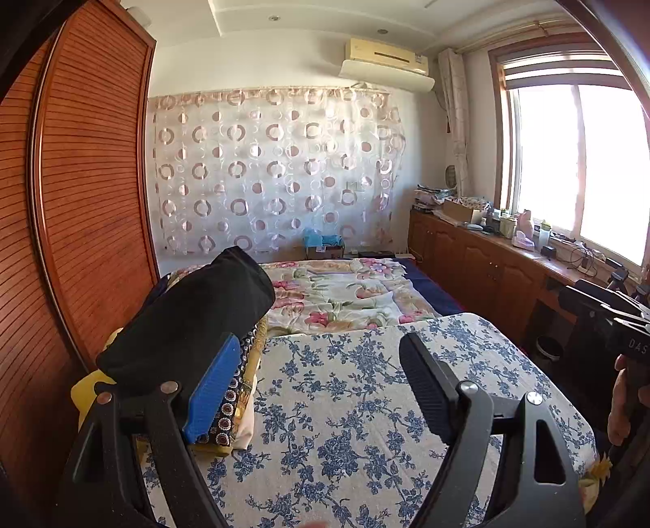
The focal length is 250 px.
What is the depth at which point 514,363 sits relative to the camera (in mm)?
356

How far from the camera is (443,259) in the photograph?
1.85 metres

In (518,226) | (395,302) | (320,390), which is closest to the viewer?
(320,390)

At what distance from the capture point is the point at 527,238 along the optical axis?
4.042 ft

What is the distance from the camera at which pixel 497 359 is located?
376 millimetres

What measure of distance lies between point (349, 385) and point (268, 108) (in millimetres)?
2061

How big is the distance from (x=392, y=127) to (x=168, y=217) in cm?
211.0

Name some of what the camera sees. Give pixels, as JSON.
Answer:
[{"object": "window", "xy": [577, 163]}]

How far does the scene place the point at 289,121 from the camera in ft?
5.79

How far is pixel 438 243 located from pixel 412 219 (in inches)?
16.91

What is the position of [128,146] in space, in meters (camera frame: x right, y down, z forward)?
(-0.848, -0.565, 0.766)

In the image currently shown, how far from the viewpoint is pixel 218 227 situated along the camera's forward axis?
1.97 meters

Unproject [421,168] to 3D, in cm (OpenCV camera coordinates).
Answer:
(97.4, -99.8, 211.5)

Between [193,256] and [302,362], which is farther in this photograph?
[193,256]

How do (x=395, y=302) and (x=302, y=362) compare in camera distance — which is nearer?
(x=302, y=362)

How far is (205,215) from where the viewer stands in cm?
191.2

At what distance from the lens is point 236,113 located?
1653 mm

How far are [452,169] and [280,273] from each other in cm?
189.2
